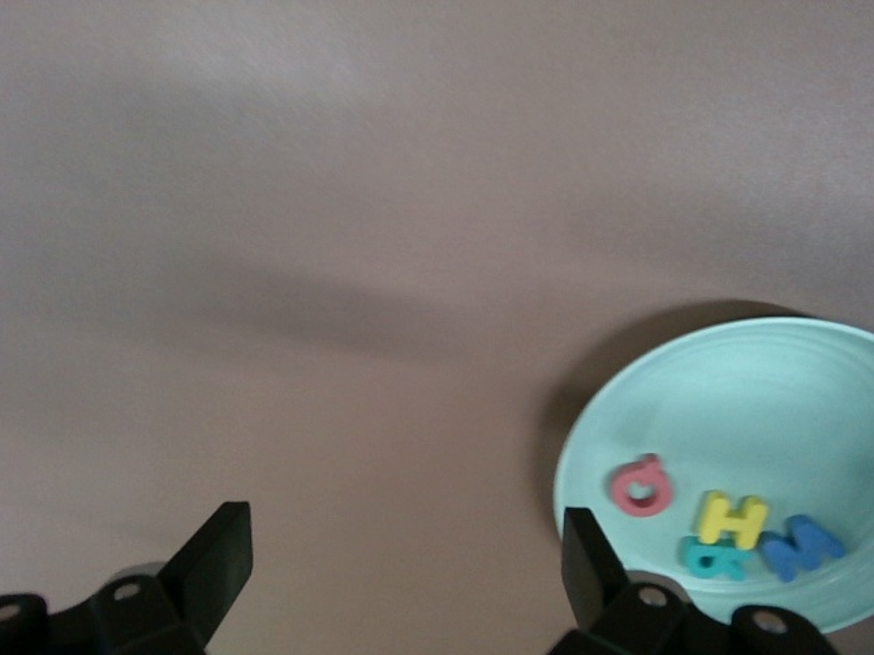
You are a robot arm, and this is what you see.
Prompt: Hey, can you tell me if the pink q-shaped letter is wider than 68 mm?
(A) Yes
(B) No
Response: B

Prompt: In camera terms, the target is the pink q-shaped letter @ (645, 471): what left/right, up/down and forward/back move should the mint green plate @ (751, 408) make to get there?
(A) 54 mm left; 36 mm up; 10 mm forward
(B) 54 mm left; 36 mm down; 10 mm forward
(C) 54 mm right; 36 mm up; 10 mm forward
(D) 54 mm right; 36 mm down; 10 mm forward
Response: B

